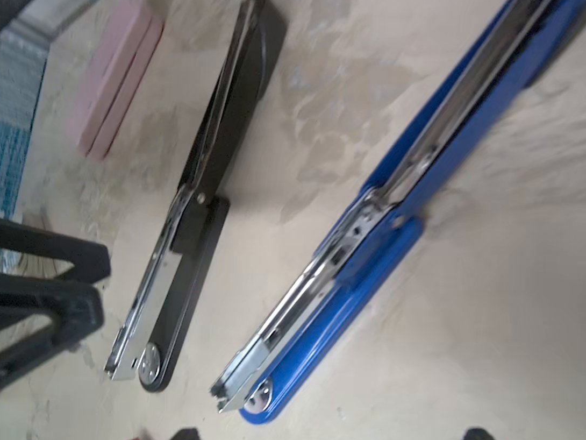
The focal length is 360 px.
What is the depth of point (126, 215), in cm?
36.1
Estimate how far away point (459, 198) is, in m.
0.179
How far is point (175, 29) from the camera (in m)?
0.374
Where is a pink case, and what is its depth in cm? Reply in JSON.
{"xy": [112, 122], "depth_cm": 39.8}
